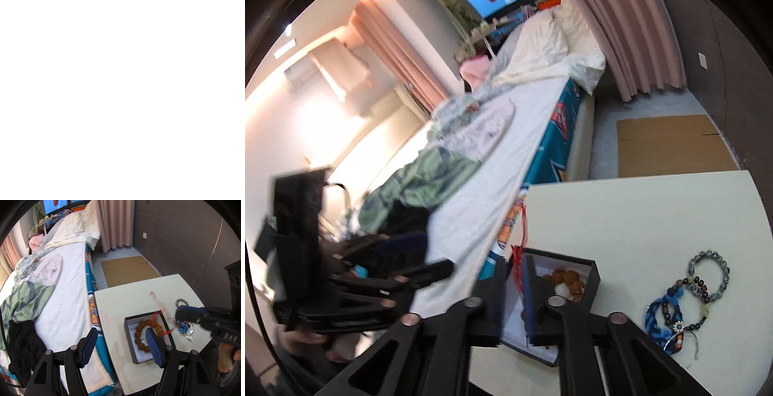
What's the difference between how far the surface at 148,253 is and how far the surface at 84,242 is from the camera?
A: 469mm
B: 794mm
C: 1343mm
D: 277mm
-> A
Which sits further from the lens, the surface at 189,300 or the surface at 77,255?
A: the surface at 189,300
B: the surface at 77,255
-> B
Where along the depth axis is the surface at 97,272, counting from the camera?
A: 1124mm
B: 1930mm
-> A
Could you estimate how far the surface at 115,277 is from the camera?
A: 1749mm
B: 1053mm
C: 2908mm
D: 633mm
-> B
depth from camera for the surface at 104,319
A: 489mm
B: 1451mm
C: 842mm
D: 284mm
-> D
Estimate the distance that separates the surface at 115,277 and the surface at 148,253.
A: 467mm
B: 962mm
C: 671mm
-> C
